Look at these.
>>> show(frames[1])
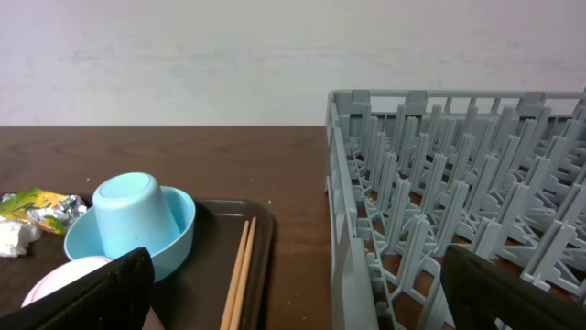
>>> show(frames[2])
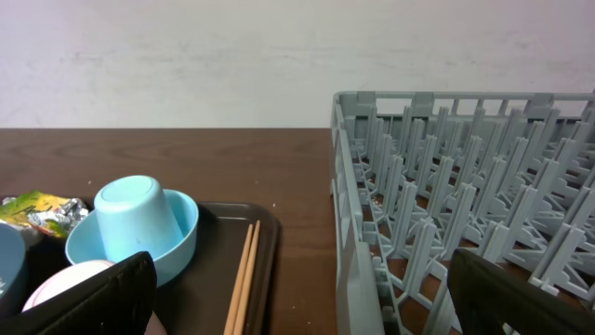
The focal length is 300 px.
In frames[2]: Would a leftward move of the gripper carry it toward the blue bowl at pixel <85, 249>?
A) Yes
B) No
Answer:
A) Yes
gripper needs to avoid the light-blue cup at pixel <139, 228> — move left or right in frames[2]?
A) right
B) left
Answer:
A) right
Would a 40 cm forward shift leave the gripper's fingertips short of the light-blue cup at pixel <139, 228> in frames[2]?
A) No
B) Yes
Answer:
A) No
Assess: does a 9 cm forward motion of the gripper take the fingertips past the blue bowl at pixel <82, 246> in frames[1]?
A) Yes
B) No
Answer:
B) No
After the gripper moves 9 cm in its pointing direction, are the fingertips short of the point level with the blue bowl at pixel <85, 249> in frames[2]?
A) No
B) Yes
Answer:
B) Yes
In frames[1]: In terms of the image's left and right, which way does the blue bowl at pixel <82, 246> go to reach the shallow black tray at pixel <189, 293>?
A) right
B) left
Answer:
A) right
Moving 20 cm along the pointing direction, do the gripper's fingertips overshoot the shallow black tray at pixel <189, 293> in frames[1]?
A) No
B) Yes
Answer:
B) Yes
